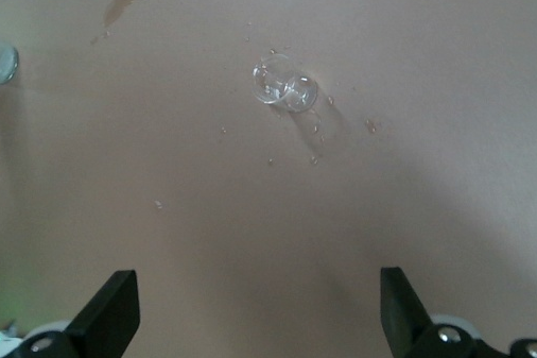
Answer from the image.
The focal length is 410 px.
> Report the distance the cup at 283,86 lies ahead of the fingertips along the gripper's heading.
313 millimeters.
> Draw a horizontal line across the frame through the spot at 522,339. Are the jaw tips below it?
No.
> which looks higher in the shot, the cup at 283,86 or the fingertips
The cup at 283,86.
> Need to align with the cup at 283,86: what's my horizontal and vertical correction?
Right by 9 millimeters, up by 66 millimeters.
